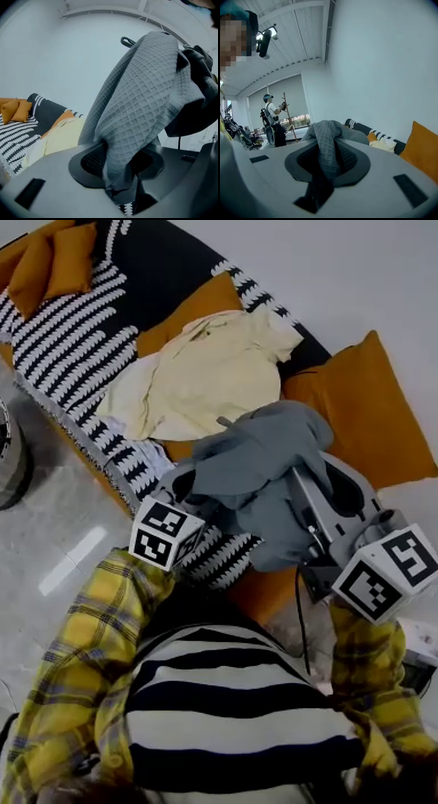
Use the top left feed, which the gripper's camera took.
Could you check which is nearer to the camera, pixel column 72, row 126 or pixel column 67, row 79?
pixel column 72, row 126

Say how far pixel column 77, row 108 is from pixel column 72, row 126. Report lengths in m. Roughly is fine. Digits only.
0.30

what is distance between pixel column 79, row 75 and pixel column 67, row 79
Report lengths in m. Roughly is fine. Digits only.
0.16

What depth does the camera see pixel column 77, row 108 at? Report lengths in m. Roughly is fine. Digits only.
0.65

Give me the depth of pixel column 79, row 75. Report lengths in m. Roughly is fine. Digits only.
0.64

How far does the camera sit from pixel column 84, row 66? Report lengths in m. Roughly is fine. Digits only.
0.64

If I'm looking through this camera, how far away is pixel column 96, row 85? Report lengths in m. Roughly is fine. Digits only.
0.63

